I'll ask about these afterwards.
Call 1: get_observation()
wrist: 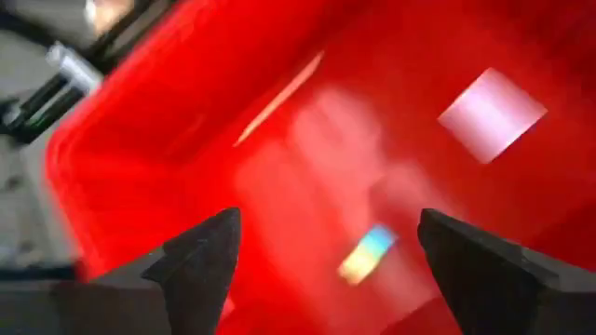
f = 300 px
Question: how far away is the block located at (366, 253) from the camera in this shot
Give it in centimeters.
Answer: 39.8

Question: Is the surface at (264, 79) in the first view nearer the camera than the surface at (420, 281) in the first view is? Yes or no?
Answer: No

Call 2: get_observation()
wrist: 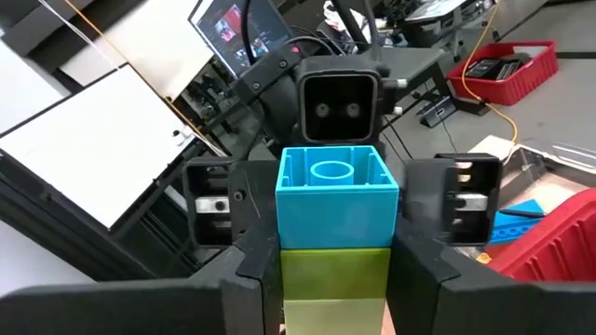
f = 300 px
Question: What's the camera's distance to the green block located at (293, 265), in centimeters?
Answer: 8.8

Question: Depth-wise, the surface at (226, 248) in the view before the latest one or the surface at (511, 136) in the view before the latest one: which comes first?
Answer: surface at (226, 248) in the view before the latest one

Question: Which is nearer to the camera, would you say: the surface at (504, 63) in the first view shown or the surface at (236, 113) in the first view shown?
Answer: surface at (504, 63) in the first view shown

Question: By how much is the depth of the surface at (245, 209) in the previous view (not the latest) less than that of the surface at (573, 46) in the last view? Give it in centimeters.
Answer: 155.8

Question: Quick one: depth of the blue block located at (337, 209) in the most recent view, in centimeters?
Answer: 8.1

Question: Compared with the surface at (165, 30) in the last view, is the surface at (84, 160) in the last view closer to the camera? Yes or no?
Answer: Yes

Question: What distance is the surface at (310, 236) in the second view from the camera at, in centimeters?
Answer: 8.5

